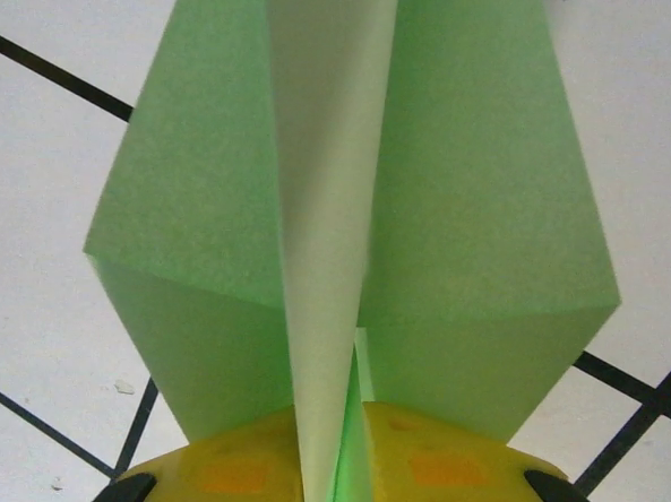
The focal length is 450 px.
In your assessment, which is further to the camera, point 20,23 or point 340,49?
point 20,23

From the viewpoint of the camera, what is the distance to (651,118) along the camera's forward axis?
0.264 feet

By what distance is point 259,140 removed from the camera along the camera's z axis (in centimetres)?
6.6

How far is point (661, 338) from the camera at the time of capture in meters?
0.09

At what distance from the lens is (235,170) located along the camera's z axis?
0.07 metres

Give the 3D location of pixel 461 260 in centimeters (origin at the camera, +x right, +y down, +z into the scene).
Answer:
(1.8, 0.1, 6.6)

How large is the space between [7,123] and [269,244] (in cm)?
9.7

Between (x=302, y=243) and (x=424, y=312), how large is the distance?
2.0 cm

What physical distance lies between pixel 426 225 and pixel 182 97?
1.63 inches

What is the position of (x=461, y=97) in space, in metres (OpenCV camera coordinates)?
(0.019, -0.023, 0.069)

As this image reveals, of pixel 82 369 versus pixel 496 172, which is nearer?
pixel 496 172

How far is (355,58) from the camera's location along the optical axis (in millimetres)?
64

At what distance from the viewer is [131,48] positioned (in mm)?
102

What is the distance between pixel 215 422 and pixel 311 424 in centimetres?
2.1

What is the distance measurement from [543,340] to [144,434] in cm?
11.0

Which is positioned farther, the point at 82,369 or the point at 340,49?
the point at 82,369

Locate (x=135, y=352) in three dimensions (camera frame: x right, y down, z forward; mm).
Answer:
(-54, 27, 119)

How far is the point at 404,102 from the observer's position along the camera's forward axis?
0.07 meters

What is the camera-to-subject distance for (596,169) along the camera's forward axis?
8.4 centimetres

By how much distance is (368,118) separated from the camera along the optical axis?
0.07 m

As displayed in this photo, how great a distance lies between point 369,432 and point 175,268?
42 millimetres
